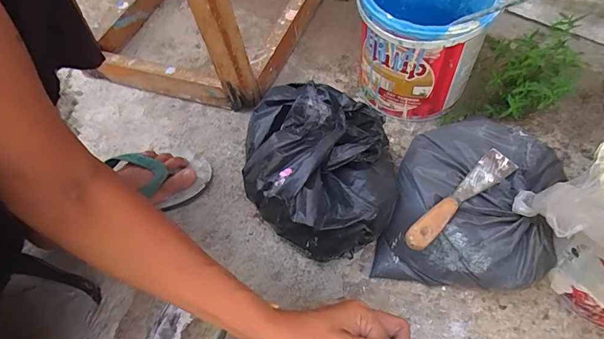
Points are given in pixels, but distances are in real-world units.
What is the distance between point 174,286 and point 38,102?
0.18 meters

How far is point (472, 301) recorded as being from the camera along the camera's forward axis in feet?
1.58

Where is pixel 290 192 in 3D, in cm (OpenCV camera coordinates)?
(-1.2, 2.7, 45.7)

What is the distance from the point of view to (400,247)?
493 mm

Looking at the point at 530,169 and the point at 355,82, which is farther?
the point at 355,82

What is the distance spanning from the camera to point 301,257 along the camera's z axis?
1.726 ft

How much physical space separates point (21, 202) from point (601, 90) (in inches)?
30.63

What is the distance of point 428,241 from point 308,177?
0.15 m

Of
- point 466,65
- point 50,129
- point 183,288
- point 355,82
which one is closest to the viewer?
point 50,129

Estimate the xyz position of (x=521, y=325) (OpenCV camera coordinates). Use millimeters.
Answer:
(263, 187, 460)

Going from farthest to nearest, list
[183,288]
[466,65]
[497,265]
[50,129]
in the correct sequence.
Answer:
1. [466,65]
2. [497,265]
3. [183,288]
4. [50,129]

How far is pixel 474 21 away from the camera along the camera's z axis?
469 millimetres

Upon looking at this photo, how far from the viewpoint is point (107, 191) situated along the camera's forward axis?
0.34 meters

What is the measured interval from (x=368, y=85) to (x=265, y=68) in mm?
174

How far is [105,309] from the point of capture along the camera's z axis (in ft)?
1.72

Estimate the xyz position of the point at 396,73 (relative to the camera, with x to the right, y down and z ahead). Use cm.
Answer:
(13.6, -13.7, 55.8)

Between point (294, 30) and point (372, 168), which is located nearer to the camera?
point (372, 168)

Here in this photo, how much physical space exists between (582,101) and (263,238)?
550 mm

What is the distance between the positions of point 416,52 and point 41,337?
0.60 m

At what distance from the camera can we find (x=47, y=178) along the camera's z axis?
0.31m

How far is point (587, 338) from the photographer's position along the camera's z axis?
0.45 metres

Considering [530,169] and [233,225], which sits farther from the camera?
[233,225]

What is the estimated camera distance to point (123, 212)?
33.9 cm
